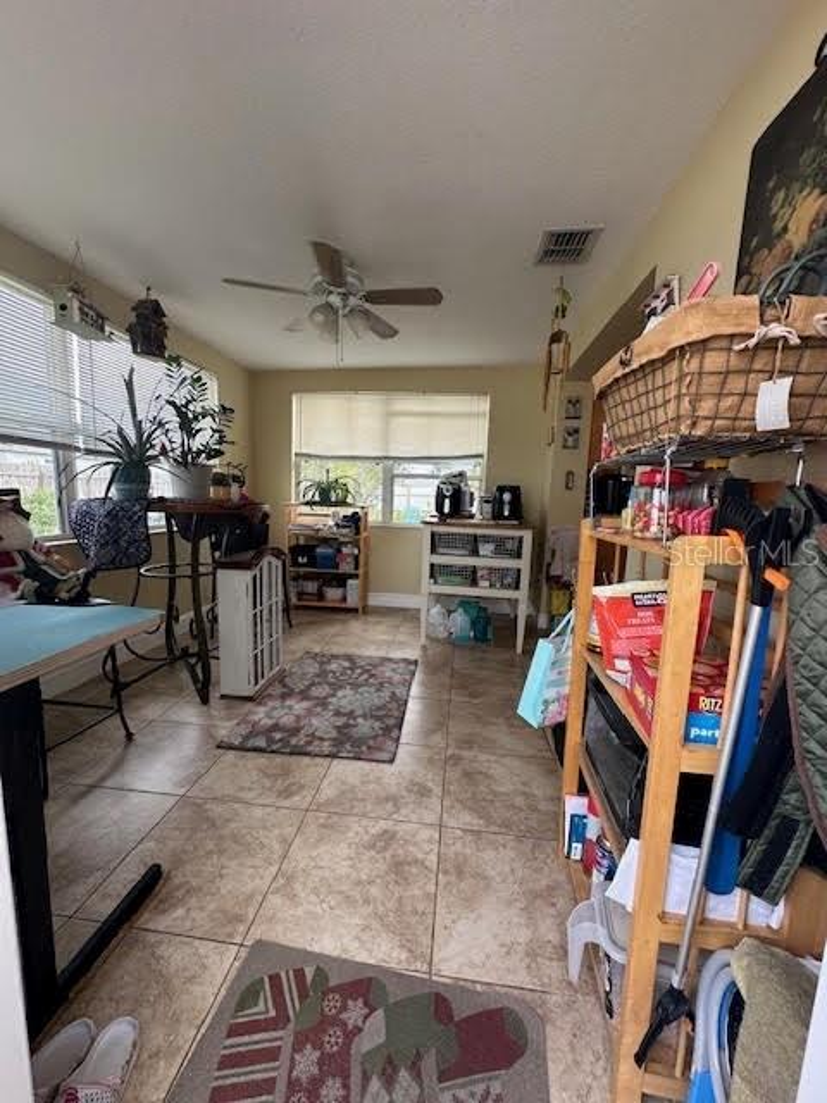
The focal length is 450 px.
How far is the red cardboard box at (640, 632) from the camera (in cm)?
103.8
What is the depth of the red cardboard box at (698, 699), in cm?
84.9
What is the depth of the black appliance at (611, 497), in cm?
196.8
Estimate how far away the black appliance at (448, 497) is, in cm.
399.6
